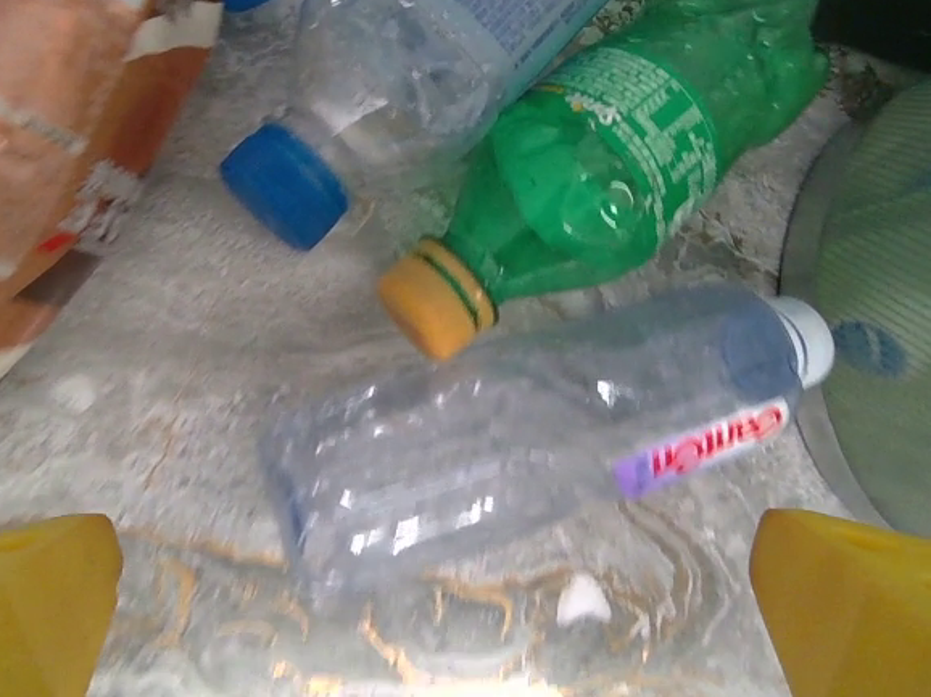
How far ahead along the tool axis is the orange cap located at column 438, row 298 from the TCP in cm? Just the number.
8
What's the forward offset of the purple label located at column 640, row 474 from the fingertips along the tool axis in cm? Just the number.
7
Does the ray from the fingers go within 4 centimeters of the brown-labelled bottle located at column 31, row 134?
no
How far ahead of your fingertips is the brown-labelled bottle located at column 31, row 134, counting only the way the gripper faces in cm? Just the number.
6
